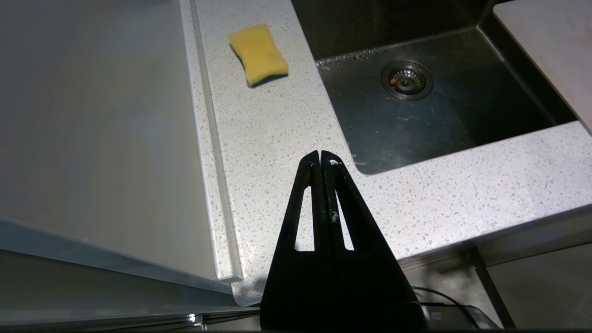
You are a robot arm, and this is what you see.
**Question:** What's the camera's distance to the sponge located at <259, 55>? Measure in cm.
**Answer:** Roughly 42.7 cm.

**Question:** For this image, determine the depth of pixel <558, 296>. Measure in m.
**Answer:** Roughly 0.726 m from the viewpoint.

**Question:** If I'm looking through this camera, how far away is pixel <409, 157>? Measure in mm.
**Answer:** Pixel <409, 157> sits about 606 mm away.

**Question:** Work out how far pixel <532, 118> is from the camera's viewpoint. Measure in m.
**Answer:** Its depth is about 0.616 m.

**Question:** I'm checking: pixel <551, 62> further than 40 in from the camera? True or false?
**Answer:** false

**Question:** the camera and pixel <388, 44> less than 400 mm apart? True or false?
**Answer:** false

